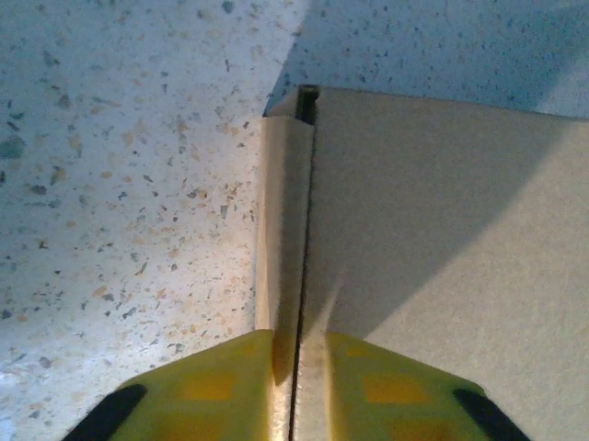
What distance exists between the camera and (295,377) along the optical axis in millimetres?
99

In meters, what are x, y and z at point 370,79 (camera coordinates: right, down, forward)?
(0.029, -0.054, 0.138)

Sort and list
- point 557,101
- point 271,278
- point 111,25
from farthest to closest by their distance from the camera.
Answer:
point 557,101
point 271,278
point 111,25

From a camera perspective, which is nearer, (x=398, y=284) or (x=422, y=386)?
(x=422, y=386)

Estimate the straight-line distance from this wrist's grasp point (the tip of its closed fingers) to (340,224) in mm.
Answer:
35

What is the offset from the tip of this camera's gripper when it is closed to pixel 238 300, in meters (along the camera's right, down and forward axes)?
(-0.021, -0.006, 0.034)

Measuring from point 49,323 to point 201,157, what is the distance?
0.189 ft

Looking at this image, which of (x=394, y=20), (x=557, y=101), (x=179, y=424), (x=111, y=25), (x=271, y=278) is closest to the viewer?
(x=179, y=424)

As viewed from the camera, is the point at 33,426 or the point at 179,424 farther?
the point at 33,426

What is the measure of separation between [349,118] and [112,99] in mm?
56

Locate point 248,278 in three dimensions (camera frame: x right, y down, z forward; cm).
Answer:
(-1.6, 2.1, 12.7)

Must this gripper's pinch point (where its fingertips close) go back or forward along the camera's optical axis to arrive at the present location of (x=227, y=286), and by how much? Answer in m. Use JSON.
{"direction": "forward", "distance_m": 0.029}

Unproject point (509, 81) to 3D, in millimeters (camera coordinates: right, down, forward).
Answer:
(131, -85, 216)

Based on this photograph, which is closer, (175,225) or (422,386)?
(422,386)

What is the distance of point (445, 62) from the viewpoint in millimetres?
167

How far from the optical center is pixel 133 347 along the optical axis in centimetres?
10.5

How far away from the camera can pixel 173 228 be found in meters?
0.103

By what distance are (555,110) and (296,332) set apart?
0.304 metres

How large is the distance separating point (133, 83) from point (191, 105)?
0.016m

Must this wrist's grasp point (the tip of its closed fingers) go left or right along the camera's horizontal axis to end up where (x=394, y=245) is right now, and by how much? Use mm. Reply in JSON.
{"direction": "right", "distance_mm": 26}

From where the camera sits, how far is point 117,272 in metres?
0.096

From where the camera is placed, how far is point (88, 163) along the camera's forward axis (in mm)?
85

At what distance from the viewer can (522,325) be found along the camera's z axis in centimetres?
12.1

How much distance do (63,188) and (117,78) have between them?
29 millimetres

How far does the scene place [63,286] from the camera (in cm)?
8.9

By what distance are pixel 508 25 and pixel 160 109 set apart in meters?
0.202

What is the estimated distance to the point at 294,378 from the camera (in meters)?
0.099
